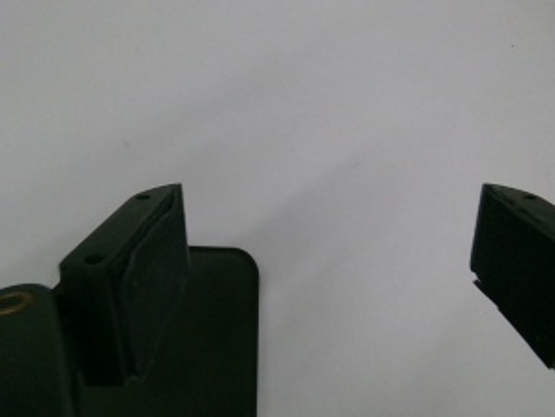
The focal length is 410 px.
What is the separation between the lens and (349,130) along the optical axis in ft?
0.700

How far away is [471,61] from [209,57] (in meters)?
0.158

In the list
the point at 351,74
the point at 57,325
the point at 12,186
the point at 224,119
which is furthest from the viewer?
the point at 351,74

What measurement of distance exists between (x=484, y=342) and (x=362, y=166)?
106mm

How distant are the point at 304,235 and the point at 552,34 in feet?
0.747

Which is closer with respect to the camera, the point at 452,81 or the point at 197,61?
the point at 197,61

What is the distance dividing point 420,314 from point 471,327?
0.090 feet

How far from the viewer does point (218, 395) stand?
159 millimetres

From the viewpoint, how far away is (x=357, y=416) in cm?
17.3

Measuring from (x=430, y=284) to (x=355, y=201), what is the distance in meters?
0.055

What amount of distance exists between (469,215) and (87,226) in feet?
0.611

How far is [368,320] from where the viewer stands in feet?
0.608

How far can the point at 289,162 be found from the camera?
20.2cm

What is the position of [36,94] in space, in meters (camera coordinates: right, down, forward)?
(-0.108, -0.051, 0.191)

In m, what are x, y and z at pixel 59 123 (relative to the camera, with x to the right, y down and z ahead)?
(-0.097, -0.038, 0.189)

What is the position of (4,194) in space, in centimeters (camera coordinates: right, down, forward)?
(-11.3, -0.6, 17.6)

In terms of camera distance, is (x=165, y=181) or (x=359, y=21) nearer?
(x=165, y=181)

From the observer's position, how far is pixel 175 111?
0.200 m

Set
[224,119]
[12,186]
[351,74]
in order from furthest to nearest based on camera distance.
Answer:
[351,74]
[224,119]
[12,186]

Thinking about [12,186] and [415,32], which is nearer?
[12,186]

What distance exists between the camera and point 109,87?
0.649 feet

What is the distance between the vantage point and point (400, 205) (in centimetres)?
20.6

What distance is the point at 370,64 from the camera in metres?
0.228
